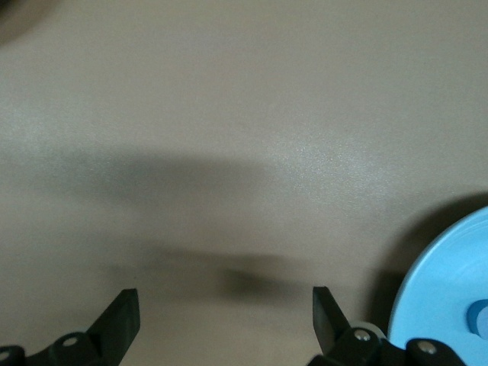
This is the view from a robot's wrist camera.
Needed: the hand-frame displacement taking the fingertips to the blue plate at pixel [441, 303]. Answer in centimeters.

right 14cm, down 2cm, forward 3cm

